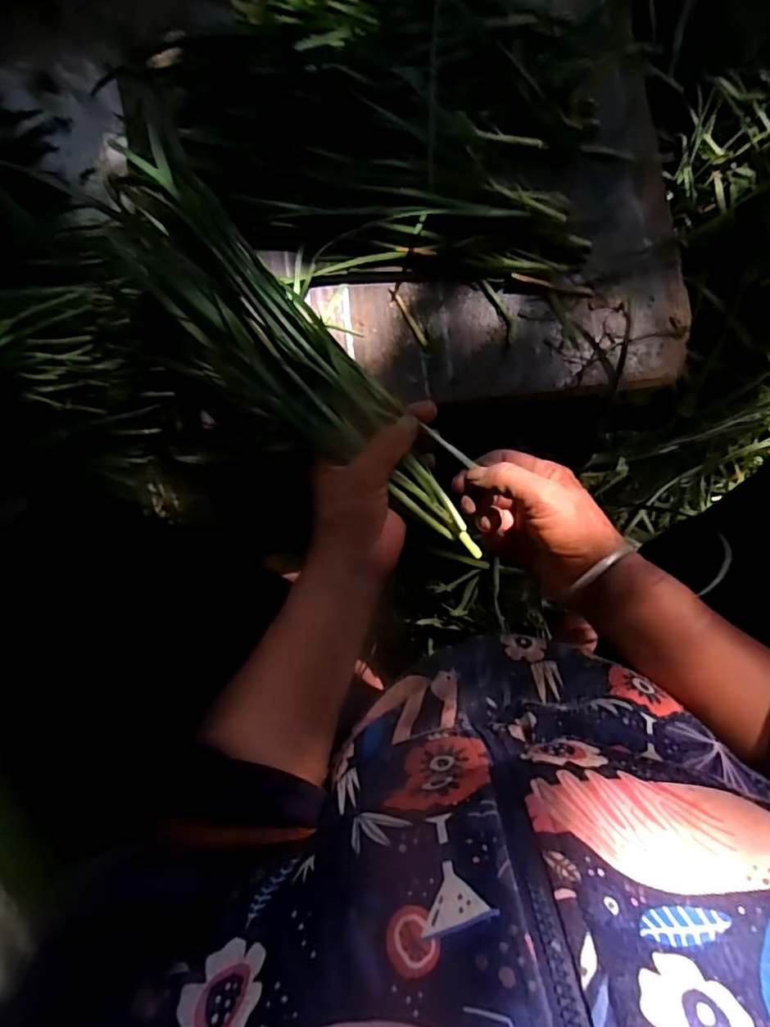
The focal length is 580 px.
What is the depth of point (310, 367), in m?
0.391
